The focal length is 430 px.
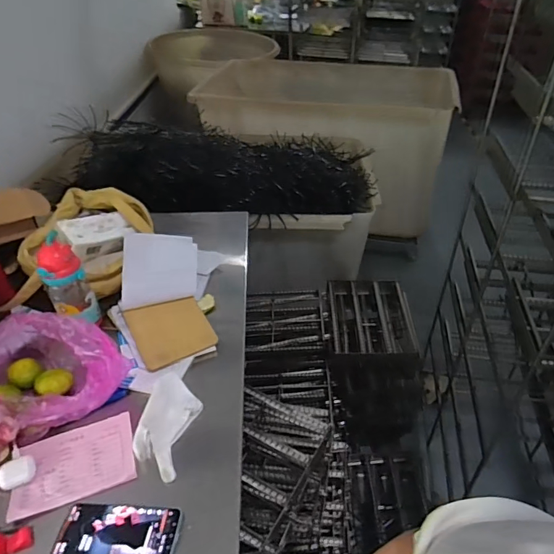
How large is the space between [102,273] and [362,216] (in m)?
0.824

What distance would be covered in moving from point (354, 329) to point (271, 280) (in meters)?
0.326

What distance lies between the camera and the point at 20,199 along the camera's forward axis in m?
0.974

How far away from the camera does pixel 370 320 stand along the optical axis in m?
1.368

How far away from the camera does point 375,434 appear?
1448 mm

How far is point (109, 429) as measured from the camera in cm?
76.6

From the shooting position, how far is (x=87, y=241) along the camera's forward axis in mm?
958

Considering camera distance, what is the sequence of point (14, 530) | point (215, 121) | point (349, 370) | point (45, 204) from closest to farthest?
point (14, 530) → point (45, 204) → point (349, 370) → point (215, 121)

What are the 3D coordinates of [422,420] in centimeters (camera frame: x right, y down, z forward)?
(54.8, 54.2, 154.9)

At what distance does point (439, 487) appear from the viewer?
4.315 ft

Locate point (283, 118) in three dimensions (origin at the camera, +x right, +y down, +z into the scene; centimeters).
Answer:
(3.6, -75.4, 203.6)

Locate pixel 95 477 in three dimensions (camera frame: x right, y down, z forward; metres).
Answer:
(-0.279, 0.313, 0.697)

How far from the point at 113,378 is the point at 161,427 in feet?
0.376

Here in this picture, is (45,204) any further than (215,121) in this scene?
No

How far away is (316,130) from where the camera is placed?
2.034 metres

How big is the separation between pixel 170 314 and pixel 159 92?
218.2 centimetres

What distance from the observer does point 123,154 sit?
1331mm

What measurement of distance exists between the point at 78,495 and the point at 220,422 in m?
0.230

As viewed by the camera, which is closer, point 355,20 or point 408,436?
point 408,436

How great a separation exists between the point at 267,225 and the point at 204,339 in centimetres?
57.1

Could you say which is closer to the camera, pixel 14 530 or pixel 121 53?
pixel 14 530

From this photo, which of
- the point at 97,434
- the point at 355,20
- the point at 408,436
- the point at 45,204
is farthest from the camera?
the point at 355,20

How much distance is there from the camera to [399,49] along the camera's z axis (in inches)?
88.59
